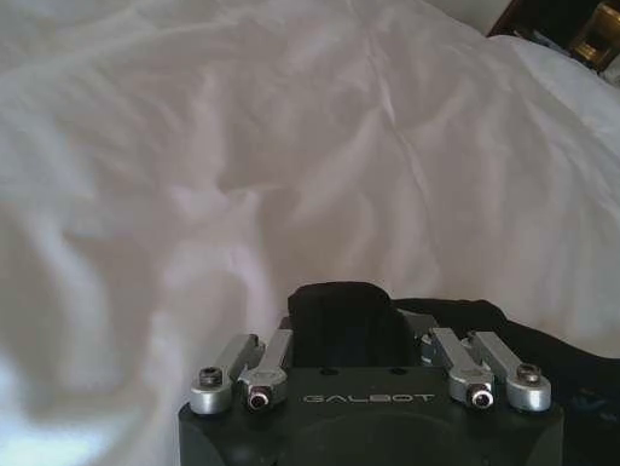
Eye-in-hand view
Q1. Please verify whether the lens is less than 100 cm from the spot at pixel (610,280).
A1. yep

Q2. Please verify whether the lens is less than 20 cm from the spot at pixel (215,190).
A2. nope

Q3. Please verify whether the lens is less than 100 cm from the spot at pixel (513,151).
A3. yep

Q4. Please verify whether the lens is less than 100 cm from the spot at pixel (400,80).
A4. yep

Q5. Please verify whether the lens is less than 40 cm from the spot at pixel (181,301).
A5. yep

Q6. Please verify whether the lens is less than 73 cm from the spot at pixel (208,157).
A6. yep

